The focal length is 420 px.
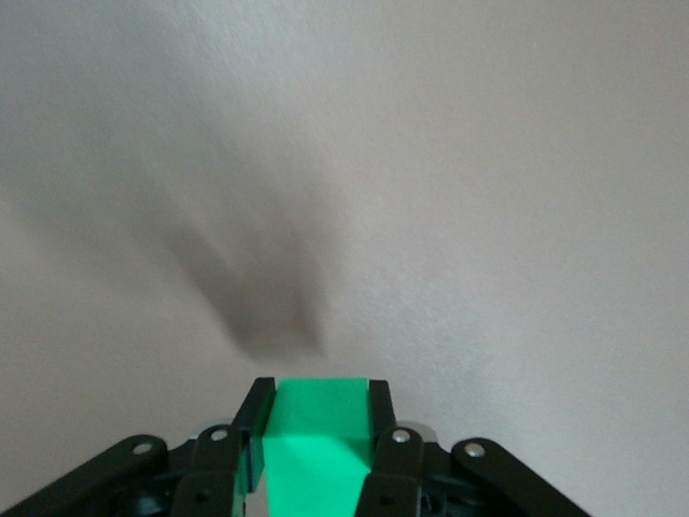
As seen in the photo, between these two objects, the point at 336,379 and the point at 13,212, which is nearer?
the point at 336,379

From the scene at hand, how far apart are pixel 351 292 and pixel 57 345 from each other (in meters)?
0.143

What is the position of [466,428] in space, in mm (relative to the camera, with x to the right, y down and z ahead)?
(65, 90, 227)

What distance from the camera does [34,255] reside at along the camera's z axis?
7.35 inches

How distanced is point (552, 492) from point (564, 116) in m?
0.161

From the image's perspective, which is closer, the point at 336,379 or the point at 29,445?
the point at 336,379

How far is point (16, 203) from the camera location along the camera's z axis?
0.181 metres

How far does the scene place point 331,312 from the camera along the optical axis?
0.671 ft

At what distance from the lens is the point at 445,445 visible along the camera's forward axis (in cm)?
23.0

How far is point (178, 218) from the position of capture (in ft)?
0.615

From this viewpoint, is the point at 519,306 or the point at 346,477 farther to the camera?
the point at 519,306

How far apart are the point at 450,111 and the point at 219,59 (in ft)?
0.333

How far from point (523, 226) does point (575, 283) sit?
0.140ft

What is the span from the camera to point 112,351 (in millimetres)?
201

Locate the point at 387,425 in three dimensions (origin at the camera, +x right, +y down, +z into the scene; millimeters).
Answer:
(12, 49, 125)

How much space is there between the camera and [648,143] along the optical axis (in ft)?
0.640

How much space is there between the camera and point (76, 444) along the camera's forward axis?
0.212 m

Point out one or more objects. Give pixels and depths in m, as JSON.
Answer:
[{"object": "green cube", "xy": [314, 441], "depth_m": 0.124}]
